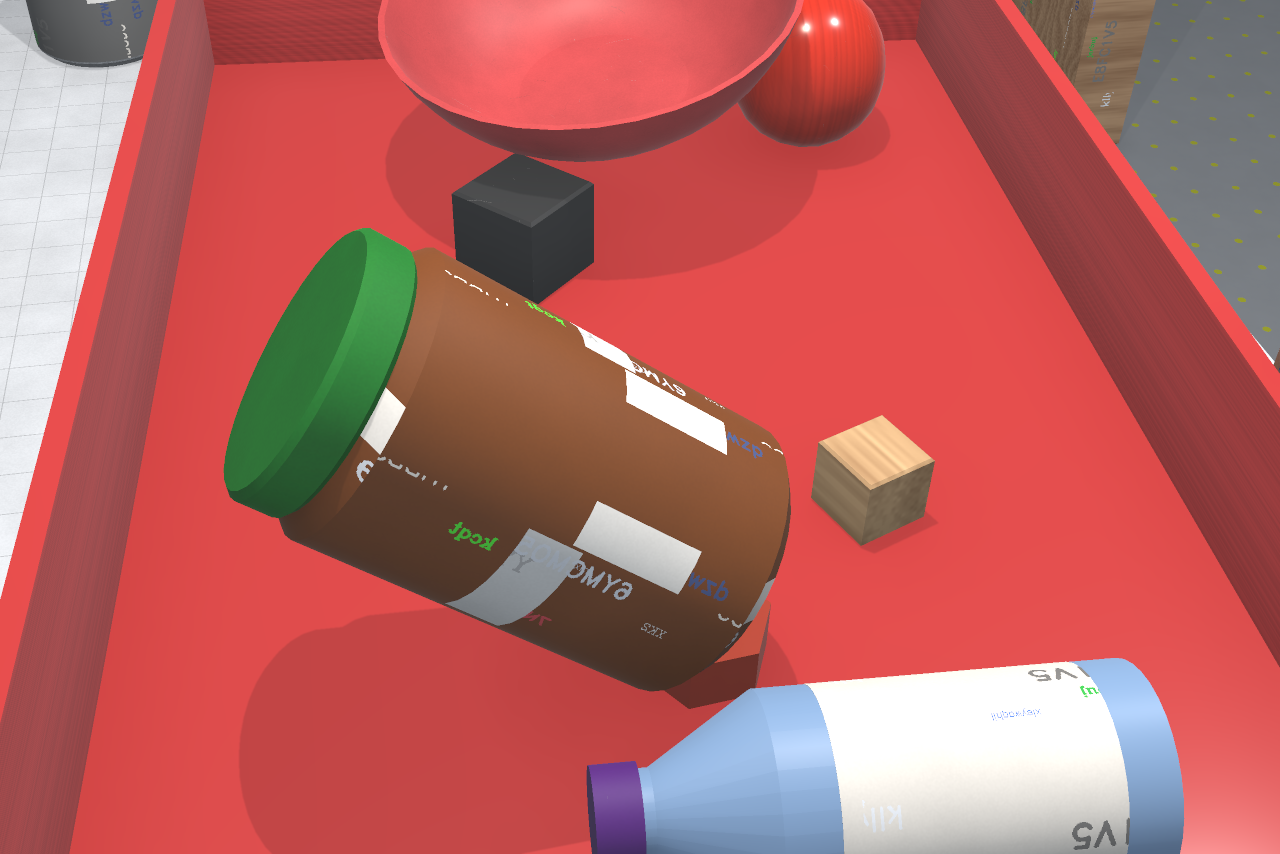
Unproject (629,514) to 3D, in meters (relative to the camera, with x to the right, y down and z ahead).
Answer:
(-0.003, 0.023, 0.400)

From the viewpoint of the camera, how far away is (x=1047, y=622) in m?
0.514

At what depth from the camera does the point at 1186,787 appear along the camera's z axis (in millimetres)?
463

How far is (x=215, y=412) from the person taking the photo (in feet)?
1.926

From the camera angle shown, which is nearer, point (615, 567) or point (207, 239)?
point (615, 567)

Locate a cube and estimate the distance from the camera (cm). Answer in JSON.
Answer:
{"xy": [525, 226], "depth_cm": 61.8}

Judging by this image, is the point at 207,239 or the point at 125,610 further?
the point at 207,239

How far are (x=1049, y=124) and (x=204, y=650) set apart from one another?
16.49 inches

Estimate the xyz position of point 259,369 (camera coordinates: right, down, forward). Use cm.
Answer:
(-10.8, -1.6, 42.9)

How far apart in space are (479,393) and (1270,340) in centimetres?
147.5

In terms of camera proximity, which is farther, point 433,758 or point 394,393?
point 433,758

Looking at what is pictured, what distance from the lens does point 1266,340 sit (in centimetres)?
165.7

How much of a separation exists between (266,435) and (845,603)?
219 millimetres

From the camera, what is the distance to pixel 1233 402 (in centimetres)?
52.0

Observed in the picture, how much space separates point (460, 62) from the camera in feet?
2.315

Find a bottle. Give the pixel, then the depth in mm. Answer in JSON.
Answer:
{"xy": [911, 770], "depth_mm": 391}

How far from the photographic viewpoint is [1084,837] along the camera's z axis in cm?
39.5

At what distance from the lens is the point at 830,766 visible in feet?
1.280

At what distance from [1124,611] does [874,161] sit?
0.302m
